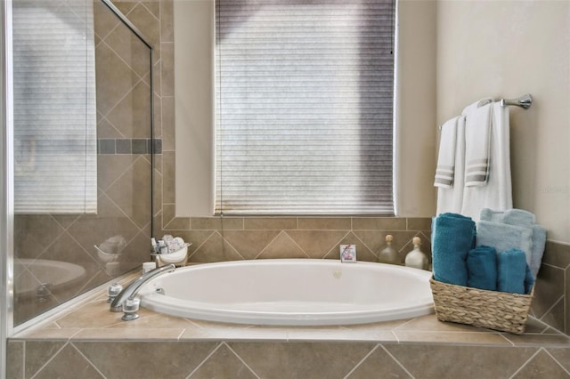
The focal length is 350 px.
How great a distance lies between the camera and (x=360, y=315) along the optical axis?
43.6 inches

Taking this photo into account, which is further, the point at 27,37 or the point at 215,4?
the point at 215,4

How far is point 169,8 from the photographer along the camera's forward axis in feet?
6.76

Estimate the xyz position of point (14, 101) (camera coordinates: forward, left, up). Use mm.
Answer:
(1124, 880, 285)

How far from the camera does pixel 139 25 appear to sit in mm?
2064

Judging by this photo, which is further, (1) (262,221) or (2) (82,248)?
(1) (262,221)

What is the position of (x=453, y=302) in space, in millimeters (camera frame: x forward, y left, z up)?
(1104, -540, -363)

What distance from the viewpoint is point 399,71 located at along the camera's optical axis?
2059 millimetres

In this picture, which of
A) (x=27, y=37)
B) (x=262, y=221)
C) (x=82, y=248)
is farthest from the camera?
(x=262, y=221)

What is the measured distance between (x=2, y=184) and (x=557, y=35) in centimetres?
185

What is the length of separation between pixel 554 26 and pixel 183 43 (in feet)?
5.86

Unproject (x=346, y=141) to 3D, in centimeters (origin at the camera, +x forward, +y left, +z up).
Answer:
(207, -37, 29)

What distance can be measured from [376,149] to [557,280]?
3.74 feet

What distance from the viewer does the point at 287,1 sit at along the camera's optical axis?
2.06 meters

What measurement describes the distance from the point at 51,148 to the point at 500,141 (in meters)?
1.70

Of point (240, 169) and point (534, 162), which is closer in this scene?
point (534, 162)

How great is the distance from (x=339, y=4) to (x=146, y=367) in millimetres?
2072

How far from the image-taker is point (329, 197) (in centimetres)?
208

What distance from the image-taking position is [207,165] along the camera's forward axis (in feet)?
6.80

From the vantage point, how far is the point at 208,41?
6.77ft

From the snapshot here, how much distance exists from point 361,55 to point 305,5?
0.45 m

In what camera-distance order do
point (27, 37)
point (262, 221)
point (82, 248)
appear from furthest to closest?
point (262, 221), point (82, 248), point (27, 37)

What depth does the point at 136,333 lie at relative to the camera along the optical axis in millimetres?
1044
